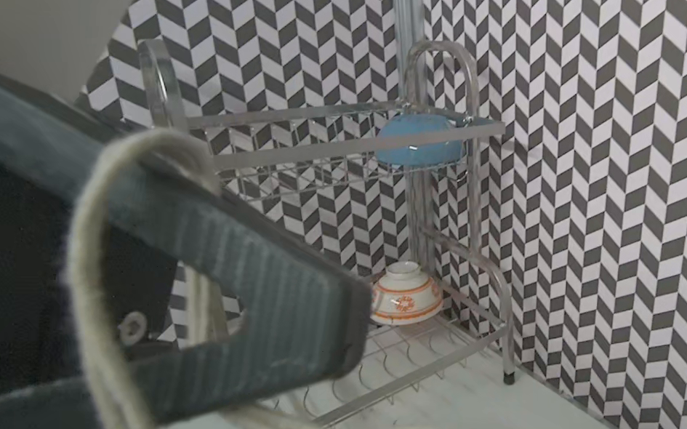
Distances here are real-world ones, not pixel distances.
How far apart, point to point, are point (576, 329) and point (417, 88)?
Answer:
The distance is about 408 mm.
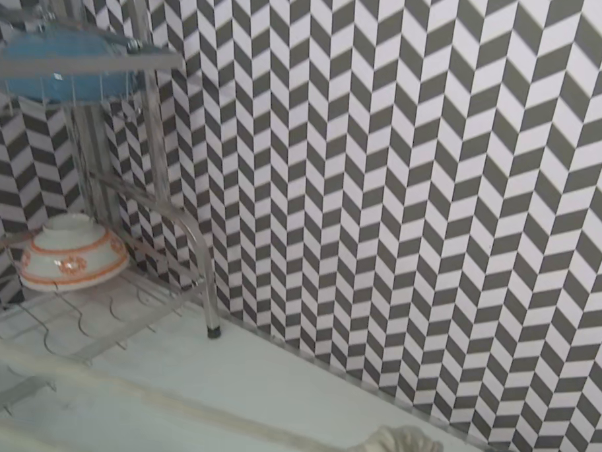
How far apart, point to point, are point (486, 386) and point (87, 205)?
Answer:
The distance is about 623 mm.
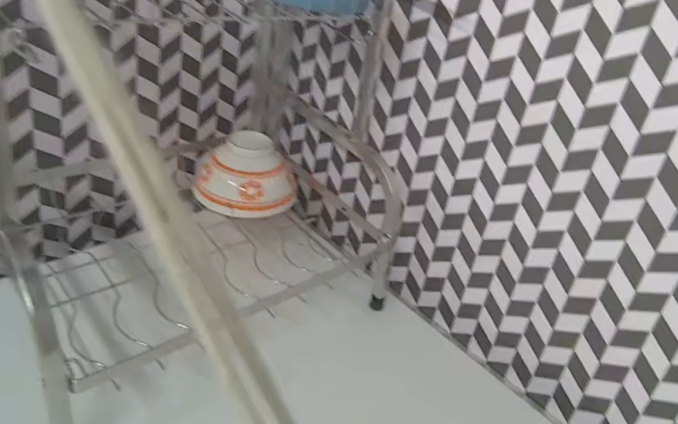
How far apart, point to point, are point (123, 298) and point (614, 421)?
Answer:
The distance is about 489 mm.
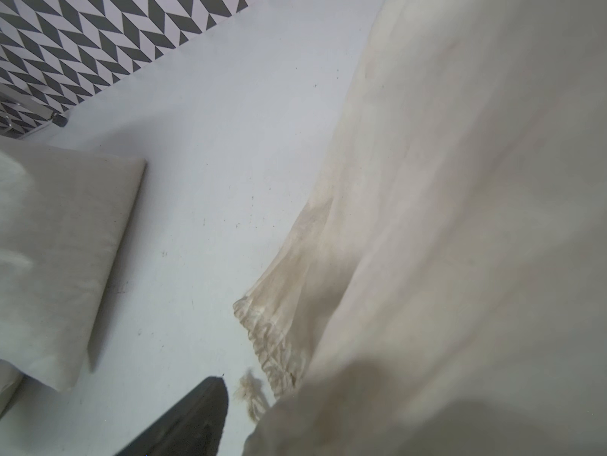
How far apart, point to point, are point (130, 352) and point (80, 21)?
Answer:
The distance is about 377 mm.
